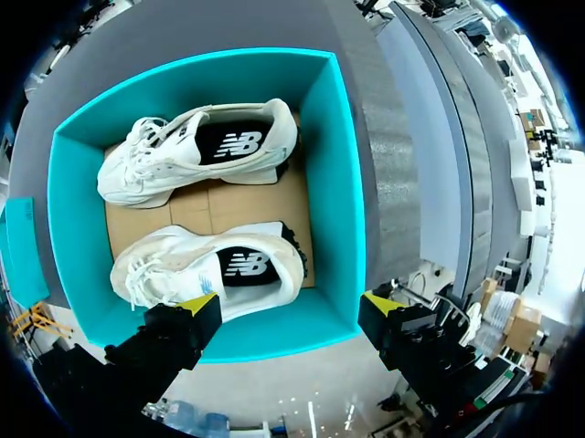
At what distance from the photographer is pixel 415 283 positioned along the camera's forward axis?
1145 millimetres

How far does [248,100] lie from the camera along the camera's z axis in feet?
0.723

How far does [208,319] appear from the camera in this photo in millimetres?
88

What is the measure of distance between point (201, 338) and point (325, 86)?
231 mm

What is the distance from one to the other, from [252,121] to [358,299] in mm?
230

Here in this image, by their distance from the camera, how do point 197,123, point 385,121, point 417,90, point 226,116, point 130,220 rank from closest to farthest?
point 197,123
point 226,116
point 130,220
point 385,121
point 417,90

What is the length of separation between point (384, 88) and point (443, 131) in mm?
366

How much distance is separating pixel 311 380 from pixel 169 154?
71.79 inches

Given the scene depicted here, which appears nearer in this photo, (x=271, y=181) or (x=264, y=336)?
(x=264, y=336)

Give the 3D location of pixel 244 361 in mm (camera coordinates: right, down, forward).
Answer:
(-47, 138, 153)

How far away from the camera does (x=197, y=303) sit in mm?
87

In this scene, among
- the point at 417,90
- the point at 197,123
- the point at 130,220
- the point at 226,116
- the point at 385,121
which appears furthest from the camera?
the point at 417,90

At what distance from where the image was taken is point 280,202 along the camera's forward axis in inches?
10.86

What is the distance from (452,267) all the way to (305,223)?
62.8 cm

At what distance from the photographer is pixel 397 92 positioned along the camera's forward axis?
0.307m

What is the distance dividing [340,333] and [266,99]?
0.991ft

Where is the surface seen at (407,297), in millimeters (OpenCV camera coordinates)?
(786, 497, 1073)

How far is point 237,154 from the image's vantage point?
21.6 cm

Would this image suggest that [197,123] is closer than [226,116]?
Yes

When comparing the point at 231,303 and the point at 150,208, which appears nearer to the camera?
the point at 231,303

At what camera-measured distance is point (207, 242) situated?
7.21 inches

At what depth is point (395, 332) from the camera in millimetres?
63

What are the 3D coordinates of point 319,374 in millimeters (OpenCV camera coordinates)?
(242, 1289, 1269)
